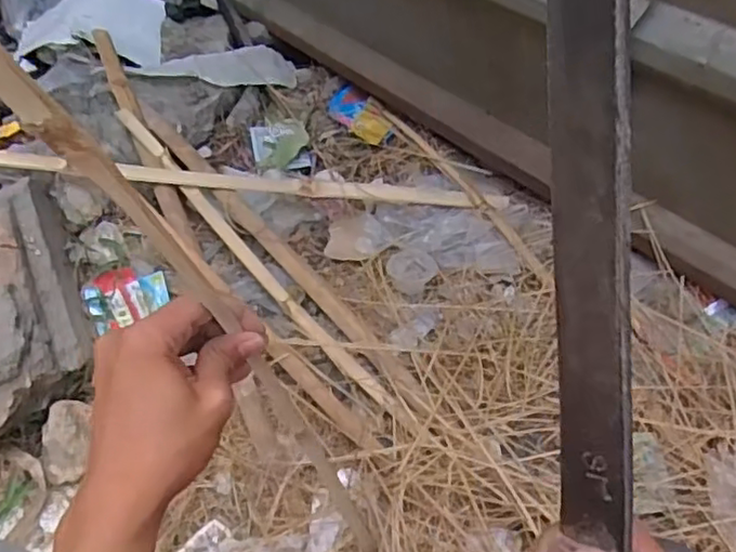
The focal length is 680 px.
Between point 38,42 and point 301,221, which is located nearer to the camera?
point 301,221

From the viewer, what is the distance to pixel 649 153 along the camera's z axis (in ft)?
2.79

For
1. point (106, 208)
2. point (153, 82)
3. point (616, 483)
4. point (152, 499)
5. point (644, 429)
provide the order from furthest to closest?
point (153, 82) → point (106, 208) → point (644, 429) → point (152, 499) → point (616, 483)

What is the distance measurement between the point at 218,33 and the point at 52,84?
303 mm

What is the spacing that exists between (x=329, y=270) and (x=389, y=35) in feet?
1.34

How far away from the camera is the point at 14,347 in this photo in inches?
29.64

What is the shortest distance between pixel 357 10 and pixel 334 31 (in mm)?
63

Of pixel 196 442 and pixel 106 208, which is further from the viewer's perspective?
pixel 106 208

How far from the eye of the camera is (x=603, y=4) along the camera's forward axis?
0.675ft

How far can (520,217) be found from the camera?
98.2 centimetres

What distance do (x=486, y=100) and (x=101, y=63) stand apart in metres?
0.65

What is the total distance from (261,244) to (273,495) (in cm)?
34.9

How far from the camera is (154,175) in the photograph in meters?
0.99

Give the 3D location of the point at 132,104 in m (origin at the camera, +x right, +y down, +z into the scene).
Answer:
(-0.370, -0.270, 1.062)

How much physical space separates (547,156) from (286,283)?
40.9 cm

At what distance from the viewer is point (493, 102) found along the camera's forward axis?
1.00m

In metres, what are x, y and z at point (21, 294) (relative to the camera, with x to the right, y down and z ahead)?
(-0.407, 0.022, 0.793)

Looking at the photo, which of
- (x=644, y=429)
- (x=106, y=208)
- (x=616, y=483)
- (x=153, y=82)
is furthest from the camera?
(x=153, y=82)

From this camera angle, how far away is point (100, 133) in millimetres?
1070

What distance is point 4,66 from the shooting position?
22.4 cm

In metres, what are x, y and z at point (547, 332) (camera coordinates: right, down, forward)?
(0.233, 0.074, 0.879)

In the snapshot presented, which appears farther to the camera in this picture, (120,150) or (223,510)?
(120,150)

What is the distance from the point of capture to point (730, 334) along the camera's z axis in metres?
0.85
